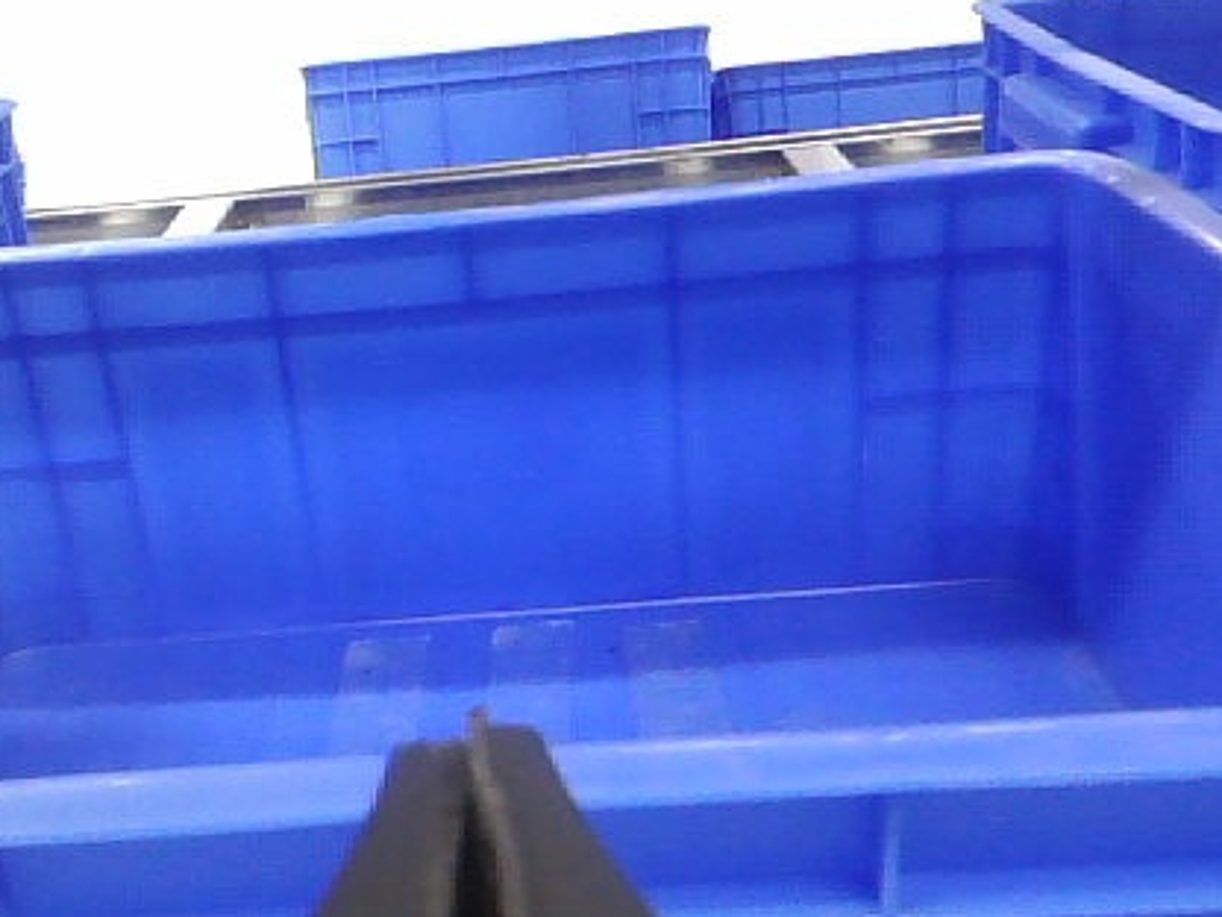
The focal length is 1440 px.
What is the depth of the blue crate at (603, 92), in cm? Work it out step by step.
Real size ≈ 41.5 cm
Edge pixels: (312, 123), (710, 82)
Size in the image = √((710 − 312)² + (123 − 82)²) = 400 px
Depth = focal length × real size / size in the image = 1440 × 41.5 / 400 = 149.4 cm
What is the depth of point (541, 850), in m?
0.092
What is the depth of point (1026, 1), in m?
0.783
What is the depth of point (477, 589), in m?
0.552
